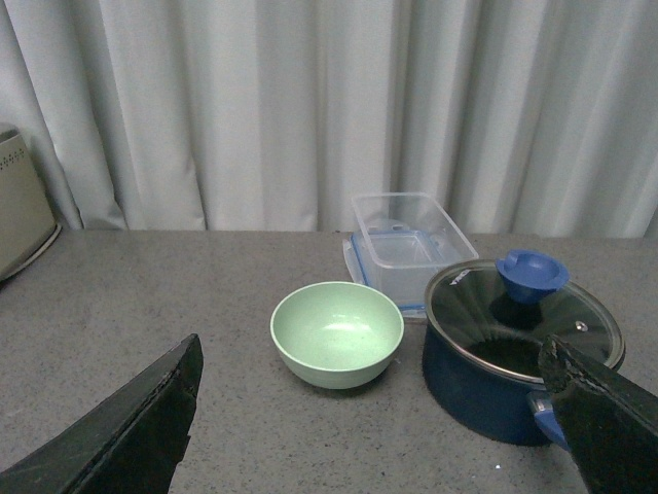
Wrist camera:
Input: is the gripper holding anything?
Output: no, there's nothing between its fingers.
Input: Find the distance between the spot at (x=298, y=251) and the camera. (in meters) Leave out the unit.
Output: 0.657
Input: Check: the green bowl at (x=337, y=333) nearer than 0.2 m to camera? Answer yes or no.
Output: No.
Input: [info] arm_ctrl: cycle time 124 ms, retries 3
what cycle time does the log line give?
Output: 124 ms
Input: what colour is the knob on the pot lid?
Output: the knob on the lid is blue.
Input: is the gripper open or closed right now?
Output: the gripper is open, with its two fingers wide apart.
